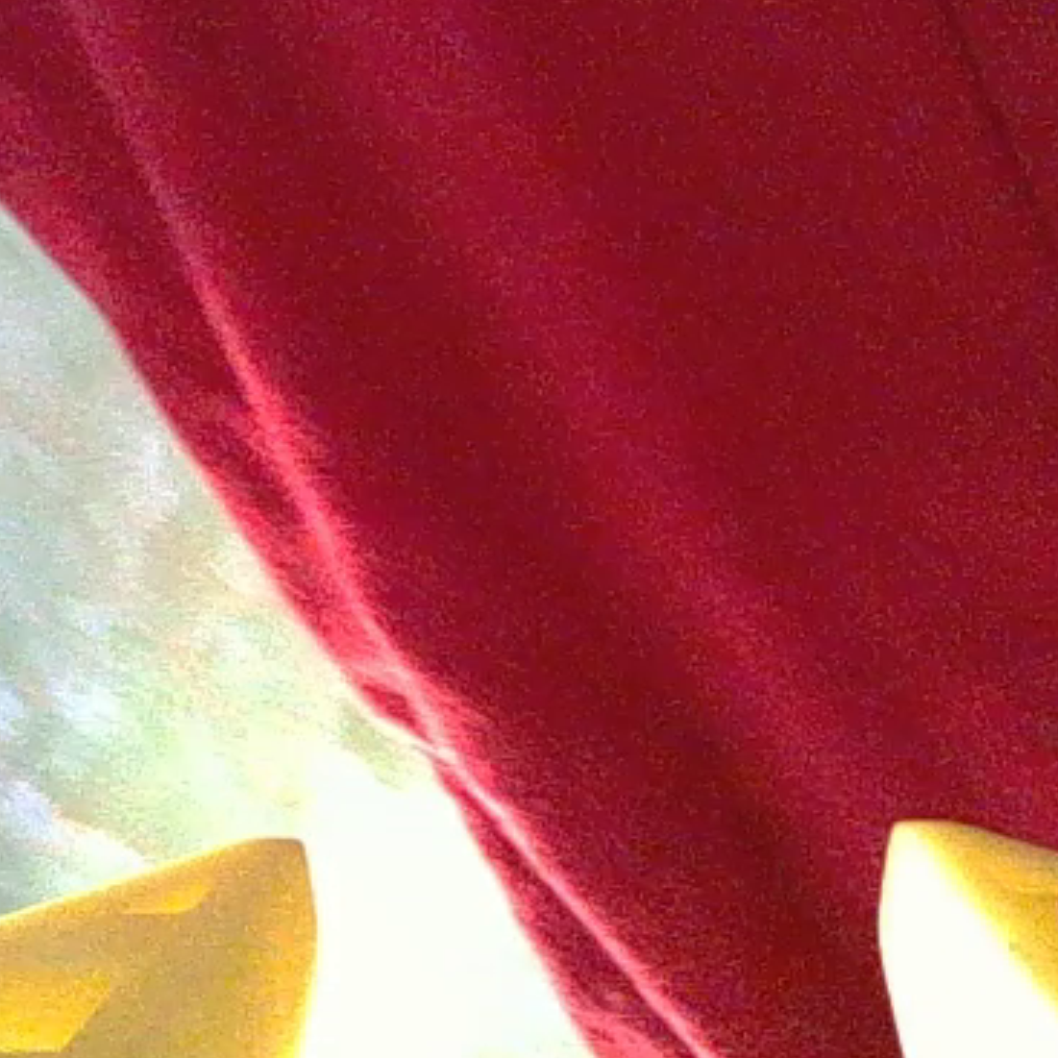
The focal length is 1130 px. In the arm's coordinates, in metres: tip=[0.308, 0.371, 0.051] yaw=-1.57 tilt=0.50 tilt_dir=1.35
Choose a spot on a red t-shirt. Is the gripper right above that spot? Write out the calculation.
Red t-shirt: pixel (805, 269)
Going straight down, the gripper lands at: (733, 702)
Gap right in the picture ≈ 0.004 m
Gap up in the picture ≈ 0.045 m
Picture right, in the arm's axes = (cos(yaw), sin(yaw)) = (cos(-1.57), sin(-1.57)) = (0.001, -1.000)
Picture up, in the arm's axes = (-sin(yaw), cos(yaw)) = (1.000, 0.001)
Move = gap right × picture right + gap up × picture up = 0.004 × (0.001, -1.000) + 0.045 × (1.000, 0.001) = (0.045, -0.004) m
Goal = tip + move = (0.308, 0.371) + (0.045, -0.004) = (0.353, 0.367) m
Length of the move = √(0.045² + (-0.004)²) = 0.045 m
Lined up (within 0.02 m)? 0.045 ≥ 0.02, so no
